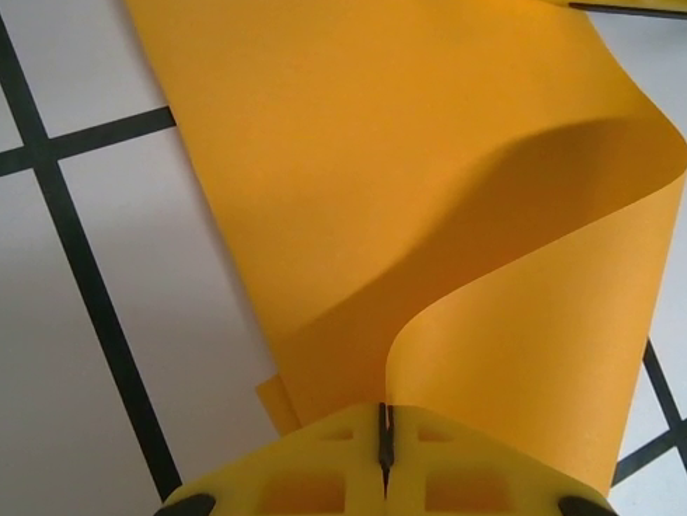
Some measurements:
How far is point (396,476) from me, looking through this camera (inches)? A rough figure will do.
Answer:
About 3 inches.
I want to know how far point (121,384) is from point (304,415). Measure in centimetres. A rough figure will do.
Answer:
About 3 centimetres.
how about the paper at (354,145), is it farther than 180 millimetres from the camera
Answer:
No.
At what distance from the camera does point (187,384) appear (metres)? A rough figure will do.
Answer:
About 0.10 metres.
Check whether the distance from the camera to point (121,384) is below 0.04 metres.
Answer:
No.
